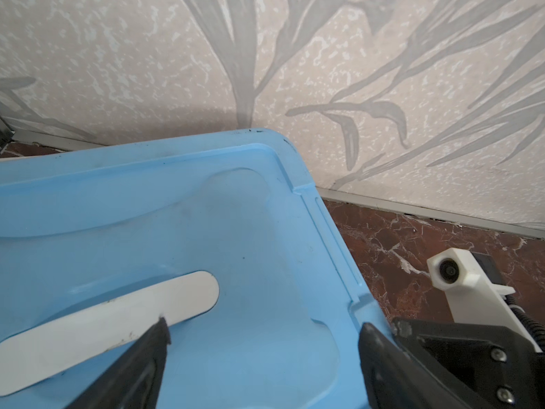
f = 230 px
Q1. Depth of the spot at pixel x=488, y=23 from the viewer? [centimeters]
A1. 25.3

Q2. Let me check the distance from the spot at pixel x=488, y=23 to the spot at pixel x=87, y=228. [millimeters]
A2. 423

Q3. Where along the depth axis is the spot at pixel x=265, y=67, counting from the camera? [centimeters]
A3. 29.1

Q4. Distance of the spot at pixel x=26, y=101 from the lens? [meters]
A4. 0.328

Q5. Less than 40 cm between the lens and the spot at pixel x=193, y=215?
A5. Yep.

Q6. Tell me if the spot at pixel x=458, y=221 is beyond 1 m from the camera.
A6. Nope.

